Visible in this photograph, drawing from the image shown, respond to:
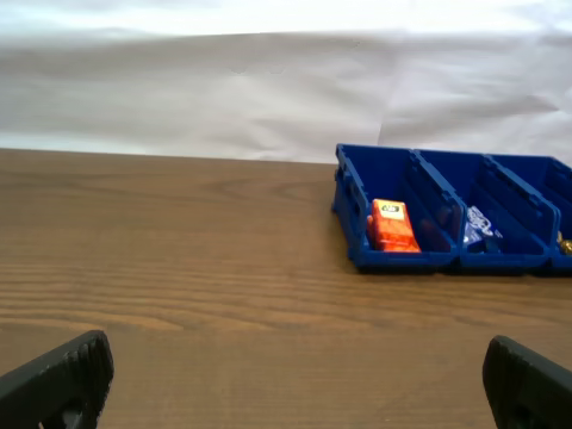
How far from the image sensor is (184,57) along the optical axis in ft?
1.76

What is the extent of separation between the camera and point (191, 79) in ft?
1.81

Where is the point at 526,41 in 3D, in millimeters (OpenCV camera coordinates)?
(346, -250, 550)

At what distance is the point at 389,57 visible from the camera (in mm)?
548

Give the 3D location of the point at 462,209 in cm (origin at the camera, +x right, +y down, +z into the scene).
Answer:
(16.9, -0.5, 36.7)

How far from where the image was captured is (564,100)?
1.984 feet

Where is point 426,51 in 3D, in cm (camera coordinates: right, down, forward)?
(20.0, -23.2, 54.8)

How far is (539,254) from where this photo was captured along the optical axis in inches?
15.31

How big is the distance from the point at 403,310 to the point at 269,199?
0.769 ft

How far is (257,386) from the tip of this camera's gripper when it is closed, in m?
0.20

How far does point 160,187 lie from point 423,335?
14.69 inches

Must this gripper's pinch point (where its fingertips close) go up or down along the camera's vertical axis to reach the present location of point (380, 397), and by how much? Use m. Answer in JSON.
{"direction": "down", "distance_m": 0.096}

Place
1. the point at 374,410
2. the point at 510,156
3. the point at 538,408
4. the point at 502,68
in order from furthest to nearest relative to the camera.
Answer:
the point at 502,68, the point at 510,156, the point at 374,410, the point at 538,408

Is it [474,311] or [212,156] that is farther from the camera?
[212,156]

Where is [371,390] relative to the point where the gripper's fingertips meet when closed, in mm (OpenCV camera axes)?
(61, 92, 184)

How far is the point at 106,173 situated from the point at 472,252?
1.582 ft

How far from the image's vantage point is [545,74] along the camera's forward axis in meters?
0.58

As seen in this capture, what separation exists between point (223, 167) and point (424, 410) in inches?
16.97

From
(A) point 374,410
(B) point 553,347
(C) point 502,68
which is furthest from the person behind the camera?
(C) point 502,68

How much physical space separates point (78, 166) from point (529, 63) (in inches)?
26.74

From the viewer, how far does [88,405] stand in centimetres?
9.2

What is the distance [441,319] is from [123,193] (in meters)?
0.40

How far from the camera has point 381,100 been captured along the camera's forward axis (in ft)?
1.91

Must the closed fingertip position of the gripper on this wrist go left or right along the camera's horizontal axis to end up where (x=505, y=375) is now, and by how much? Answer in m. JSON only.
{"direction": "right", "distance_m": 0.046}

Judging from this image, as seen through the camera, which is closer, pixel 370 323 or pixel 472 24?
pixel 370 323

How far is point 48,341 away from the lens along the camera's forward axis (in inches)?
11.60

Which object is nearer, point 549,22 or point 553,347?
point 553,347
